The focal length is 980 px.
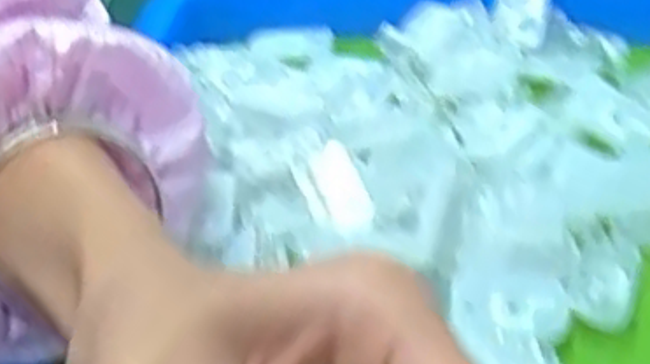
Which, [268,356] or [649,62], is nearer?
[268,356]

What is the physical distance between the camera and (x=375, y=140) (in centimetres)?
36.3

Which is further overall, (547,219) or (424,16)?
(424,16)

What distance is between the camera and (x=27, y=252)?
0.257m

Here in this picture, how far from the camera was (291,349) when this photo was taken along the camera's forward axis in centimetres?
17.5

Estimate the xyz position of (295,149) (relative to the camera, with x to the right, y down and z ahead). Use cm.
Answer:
(-1.1, -1.2, 35.8)

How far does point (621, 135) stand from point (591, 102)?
22 mm

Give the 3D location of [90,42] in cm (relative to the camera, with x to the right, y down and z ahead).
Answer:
(-6.9, -4.1, 29.1)

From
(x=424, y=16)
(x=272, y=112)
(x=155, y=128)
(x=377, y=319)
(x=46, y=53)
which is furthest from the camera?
(x=424, y=16)

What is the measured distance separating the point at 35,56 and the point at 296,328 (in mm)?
148

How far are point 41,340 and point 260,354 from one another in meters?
0.138

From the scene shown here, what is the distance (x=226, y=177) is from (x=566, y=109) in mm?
135

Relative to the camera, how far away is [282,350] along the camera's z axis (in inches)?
6.90

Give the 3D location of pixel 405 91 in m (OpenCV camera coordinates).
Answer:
(0.032, -0.036, 0.391)

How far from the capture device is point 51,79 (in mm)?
288

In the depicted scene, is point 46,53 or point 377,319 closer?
point 377,319

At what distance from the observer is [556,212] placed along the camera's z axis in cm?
32.8

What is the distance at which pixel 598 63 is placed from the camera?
393mm

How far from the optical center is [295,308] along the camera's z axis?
174mm

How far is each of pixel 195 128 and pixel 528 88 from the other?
0.470ft

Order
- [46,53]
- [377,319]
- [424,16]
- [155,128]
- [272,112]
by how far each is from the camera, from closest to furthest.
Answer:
[377,319]
[46,53]
[155,128]
[272,112]
[424,16]

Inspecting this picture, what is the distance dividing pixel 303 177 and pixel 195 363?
18.0 cm

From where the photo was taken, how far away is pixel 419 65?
40.0 cm
